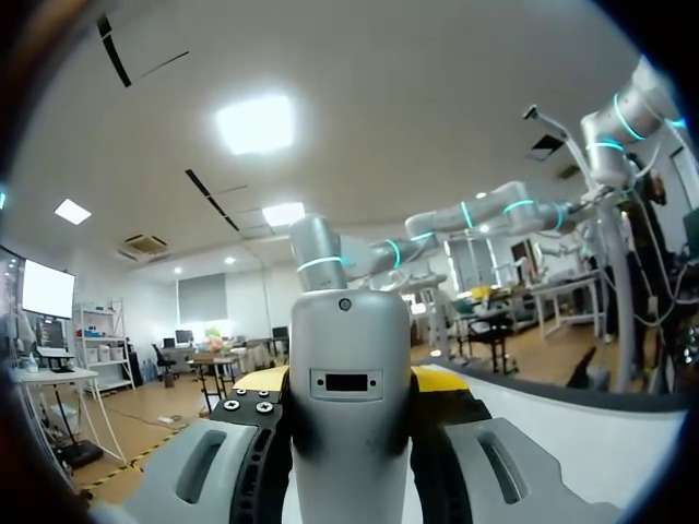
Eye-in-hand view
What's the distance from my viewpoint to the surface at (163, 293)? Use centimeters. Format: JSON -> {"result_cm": 412.3}
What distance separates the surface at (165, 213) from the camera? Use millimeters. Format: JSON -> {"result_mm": 2325}
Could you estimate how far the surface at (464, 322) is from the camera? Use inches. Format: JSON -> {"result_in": 103.8}
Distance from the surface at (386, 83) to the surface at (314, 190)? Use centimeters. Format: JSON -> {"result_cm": 175.7}
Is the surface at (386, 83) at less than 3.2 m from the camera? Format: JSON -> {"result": true}
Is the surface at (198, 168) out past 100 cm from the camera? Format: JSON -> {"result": true}
